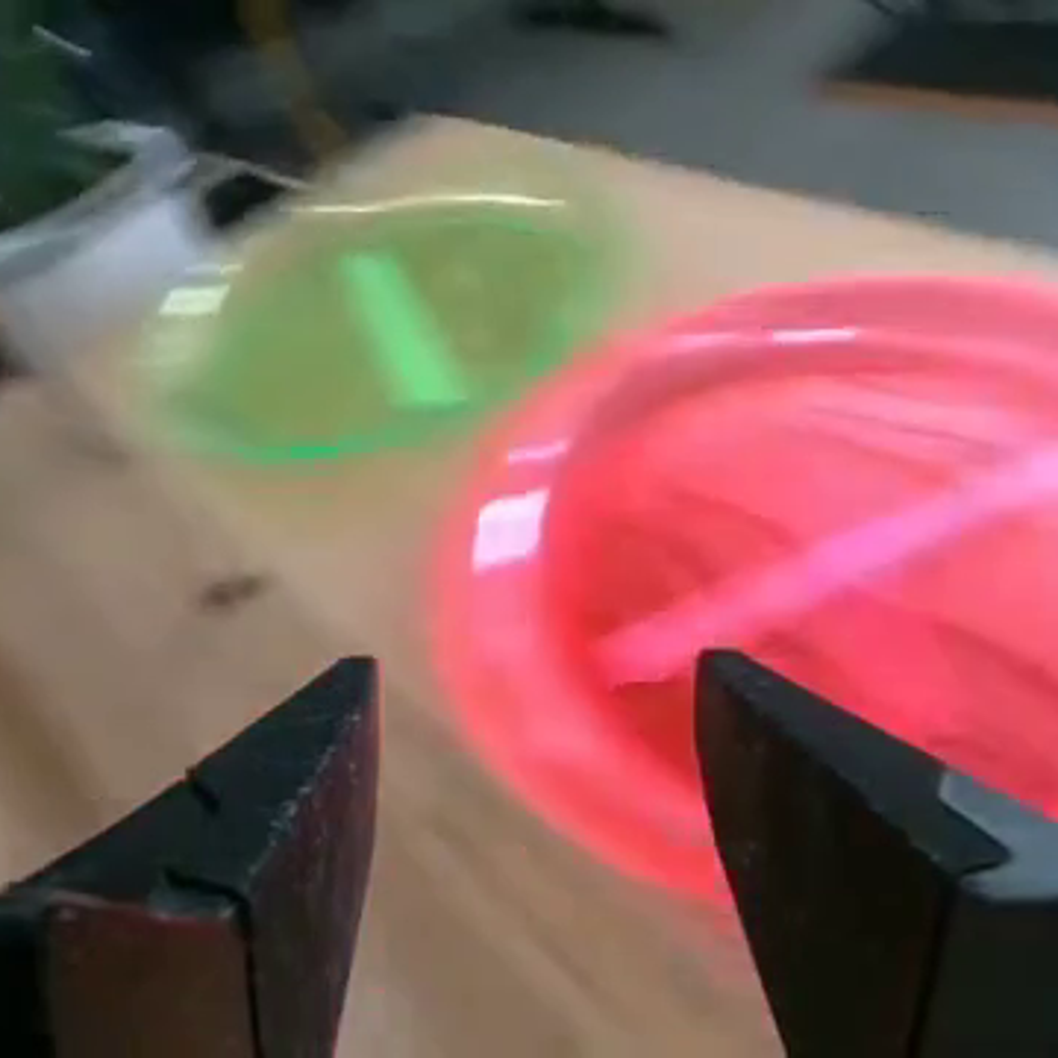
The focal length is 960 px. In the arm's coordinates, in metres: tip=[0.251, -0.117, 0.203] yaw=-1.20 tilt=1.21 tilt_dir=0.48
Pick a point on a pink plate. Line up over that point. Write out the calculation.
Pink plate: at (903, 559)
Going straight down, the gripper lands at: (635, 938)
Error right in the picture ≈ 0.061 m
Error up in the picture ≈ 0.064 m
Picture right, in the arm's axes = (cos(yaw), sin(yaw)) = (cos(-1.20), sin(-1.20)) = (0.362, -0.932)
Picture up, in the arm's axes = (-sin(yaw), cos(yaw)) = (0.932, 0.362)
Move = error right * picture right + error up * picture up = 0.061 * (0.362, -0.932) + 0.064 * (0.932, 0.362) = (0.082, -0.034) m
Target = tip + move = (0.251, -0.117) + (0.082, -0.034) = (0.333, -0.151) m
Distance to move = sqrt(0.082^2 + (-0.034)^2) = 0.089 m
Lined up to begin with (within 0.02 m)? 0.089 >= 0.02, so no
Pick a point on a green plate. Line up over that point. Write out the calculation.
Green plate: at (377, 318)
Going straight down, the gripper lands at: (635, 938)
Error right in the picture ≈ -0.054 m
Error up in the picture ≈ 0.204 m
Picture right, in the arm's axes = (cos(yaw), sin(yaw)) = (cos(-1.20), sin(-1.20)) = (0.362, -0.932)
Picture up, in the arm's axes = (-sin(yaw), cos(yaw)) = (0.932, 0.362)
Move = error right * picture right + error up * picture up = -0.054 * (0.362, -0.932) + 0.204 * (0.932, 0.362) = (0.171, 0.124) m
Target = tip + move = (0.251, -0.117) + (0.171, 0.124) = (0.422, 0.007) m
Distance to move = sqrt(0.171^2 + 0.124^2) = 0.211 m
Lined up to begin with (within 0.02 m)? 0.211 >= 0.02, so no
